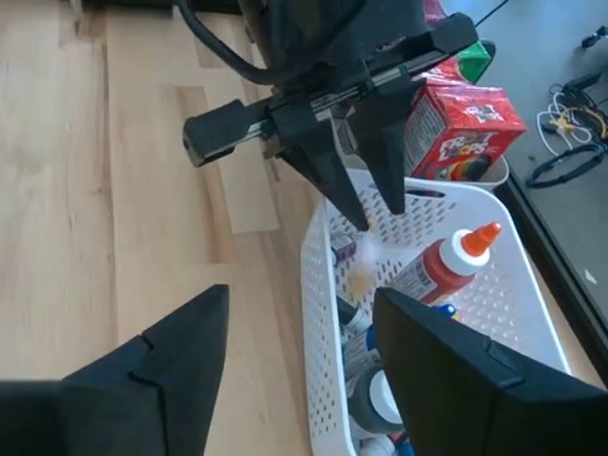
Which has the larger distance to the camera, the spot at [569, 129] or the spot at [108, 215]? The spot at [569, 129].
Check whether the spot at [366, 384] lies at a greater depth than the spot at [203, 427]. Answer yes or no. yes
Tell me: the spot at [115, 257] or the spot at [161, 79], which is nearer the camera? That's the spot at [115, 257].
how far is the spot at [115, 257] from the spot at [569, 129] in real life 2.405 m or so.
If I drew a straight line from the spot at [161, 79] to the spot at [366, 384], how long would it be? About 0.345 m.
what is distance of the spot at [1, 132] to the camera I'd estimate 0.319 m.
